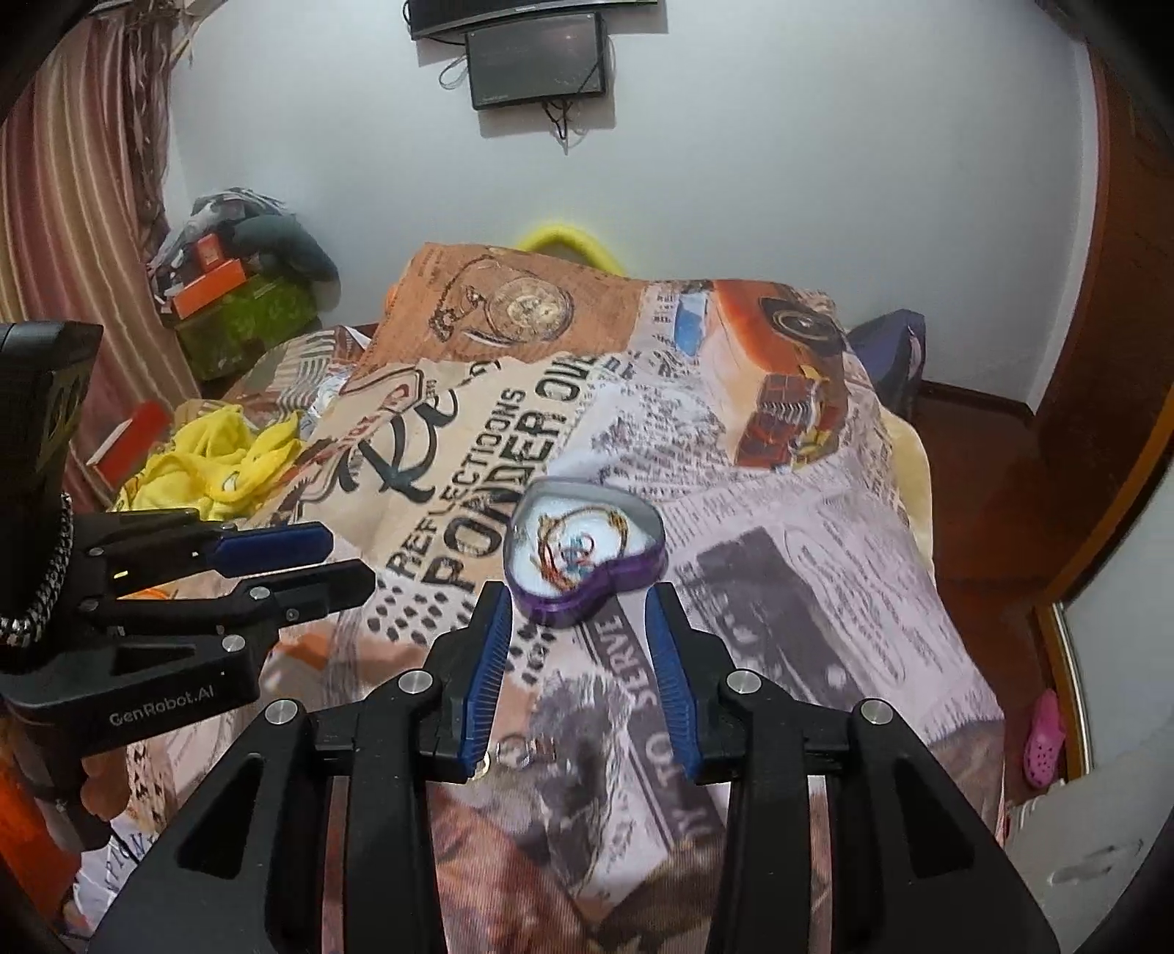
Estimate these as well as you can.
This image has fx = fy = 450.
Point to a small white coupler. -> no small white coupler in this image
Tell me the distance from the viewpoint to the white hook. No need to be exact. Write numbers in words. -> can't see any white hook
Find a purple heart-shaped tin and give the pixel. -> x=646, y=571
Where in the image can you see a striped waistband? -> no striped waistband in view
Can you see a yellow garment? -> yes
